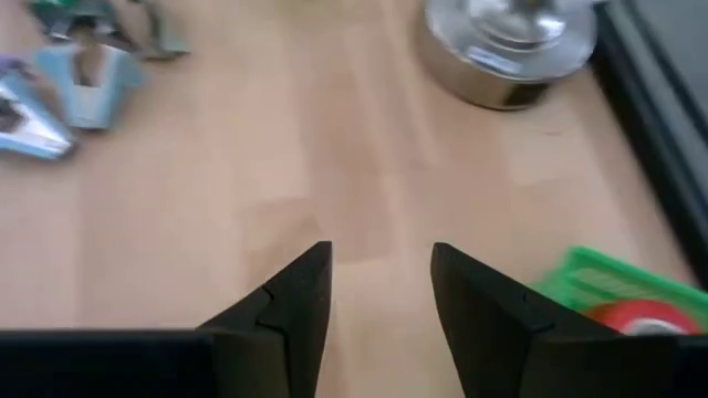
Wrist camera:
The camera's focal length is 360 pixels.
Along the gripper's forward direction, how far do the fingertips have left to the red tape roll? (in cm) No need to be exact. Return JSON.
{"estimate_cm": 5}
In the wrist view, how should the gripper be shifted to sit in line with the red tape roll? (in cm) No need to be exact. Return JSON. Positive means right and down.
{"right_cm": 13, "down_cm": 6}
